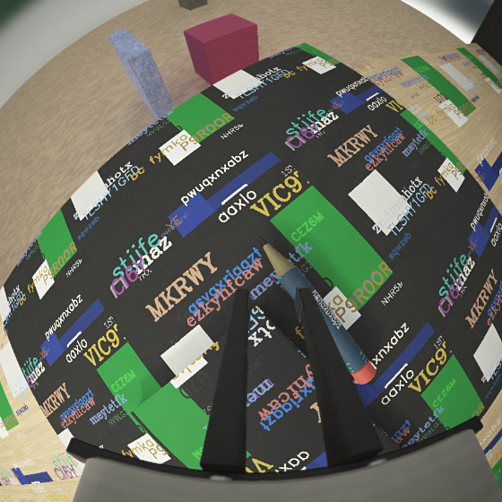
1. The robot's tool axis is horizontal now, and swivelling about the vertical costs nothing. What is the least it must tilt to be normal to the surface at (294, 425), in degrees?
90
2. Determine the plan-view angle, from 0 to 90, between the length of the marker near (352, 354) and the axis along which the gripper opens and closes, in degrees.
54
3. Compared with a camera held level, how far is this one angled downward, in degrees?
77
